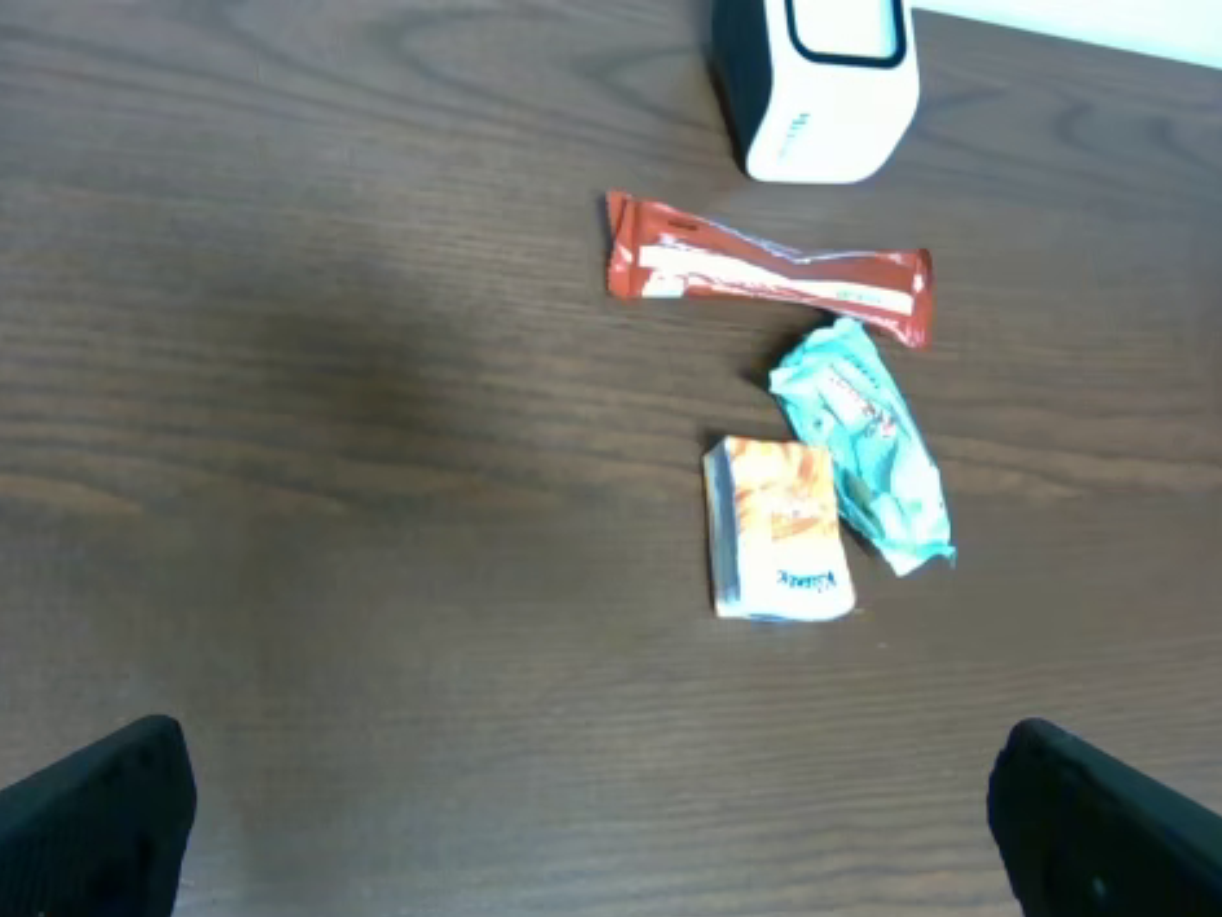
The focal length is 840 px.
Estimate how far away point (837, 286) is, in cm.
41.1
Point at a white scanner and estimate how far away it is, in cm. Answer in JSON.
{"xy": [811, 55], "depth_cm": 40.3}
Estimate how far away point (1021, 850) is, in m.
0.089
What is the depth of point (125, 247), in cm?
33.8
